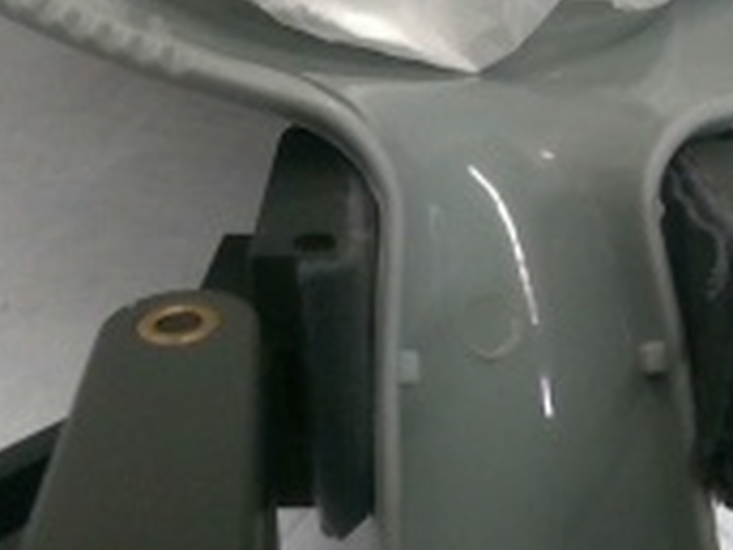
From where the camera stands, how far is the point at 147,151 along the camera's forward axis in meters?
0.144

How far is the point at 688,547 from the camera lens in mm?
77

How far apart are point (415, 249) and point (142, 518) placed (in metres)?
0.041

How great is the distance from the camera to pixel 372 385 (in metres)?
0.081

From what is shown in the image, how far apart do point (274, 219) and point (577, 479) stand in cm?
3.5

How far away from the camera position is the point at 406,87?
101 millimetres

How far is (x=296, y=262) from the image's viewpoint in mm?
77

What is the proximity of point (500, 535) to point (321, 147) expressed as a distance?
0.138 feet

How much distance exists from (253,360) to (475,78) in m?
0.048

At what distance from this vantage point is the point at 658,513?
0.256 feet

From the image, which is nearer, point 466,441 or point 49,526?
point 49,526

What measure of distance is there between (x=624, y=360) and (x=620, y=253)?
0.037 feet

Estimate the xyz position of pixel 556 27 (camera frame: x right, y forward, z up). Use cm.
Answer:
(2.2, 10.6, 2.9)

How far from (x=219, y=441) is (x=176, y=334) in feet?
0.050

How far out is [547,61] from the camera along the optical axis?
10.6 centimetres

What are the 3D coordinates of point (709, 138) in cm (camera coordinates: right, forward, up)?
(3.6, 9.5, 1.4)

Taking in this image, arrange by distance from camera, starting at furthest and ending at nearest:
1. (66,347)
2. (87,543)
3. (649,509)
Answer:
(66,347) → (649,509) → (87,543)

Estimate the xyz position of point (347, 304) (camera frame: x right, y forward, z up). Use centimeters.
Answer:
(-0.1, 7.7, -0.2)

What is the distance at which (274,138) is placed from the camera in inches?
5.83

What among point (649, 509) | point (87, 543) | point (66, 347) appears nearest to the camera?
point (87, 543)

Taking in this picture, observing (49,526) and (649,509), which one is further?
(649,509)

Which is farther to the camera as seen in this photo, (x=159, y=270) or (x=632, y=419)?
(x=159, y=270)

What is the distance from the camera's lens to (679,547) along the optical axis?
0.253 feet
